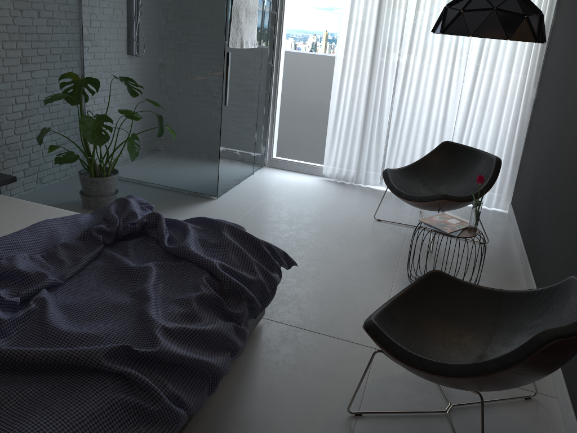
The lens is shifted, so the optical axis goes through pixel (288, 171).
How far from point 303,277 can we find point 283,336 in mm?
658

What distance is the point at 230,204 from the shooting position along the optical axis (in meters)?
4.30

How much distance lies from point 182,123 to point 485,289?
2879mm

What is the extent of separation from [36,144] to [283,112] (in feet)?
7.90

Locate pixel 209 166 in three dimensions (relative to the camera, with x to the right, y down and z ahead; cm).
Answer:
(-69, -5, 435)

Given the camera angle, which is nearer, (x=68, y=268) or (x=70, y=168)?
(x=68, y=268)

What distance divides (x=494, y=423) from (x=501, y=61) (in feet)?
10.7

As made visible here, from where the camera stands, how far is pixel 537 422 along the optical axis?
2161 mm

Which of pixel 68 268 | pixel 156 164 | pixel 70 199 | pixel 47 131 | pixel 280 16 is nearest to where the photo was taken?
pixel 68 268

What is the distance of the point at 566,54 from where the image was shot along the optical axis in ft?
11.5

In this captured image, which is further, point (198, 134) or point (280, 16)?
point (280, 16)

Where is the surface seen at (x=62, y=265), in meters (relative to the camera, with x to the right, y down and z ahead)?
(-0.93, 0.39, 2.06)

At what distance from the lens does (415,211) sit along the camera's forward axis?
4541 millimetres

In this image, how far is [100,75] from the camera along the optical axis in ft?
14.7

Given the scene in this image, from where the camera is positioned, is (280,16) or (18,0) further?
(280,16)

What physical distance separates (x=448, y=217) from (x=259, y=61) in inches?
97.6

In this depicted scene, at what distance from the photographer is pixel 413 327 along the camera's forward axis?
7.33ft

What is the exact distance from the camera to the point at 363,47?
4802 millimetres

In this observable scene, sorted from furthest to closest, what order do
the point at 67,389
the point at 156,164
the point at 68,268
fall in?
the point at 156,164
the point at 68,268
the point at 67,389

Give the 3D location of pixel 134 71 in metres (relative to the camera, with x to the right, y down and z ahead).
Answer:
(-1.35, -0.88, 4.35)

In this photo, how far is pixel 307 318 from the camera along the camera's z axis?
2762 millimetres

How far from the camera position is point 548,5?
4.23 m

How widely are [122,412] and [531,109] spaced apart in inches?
166
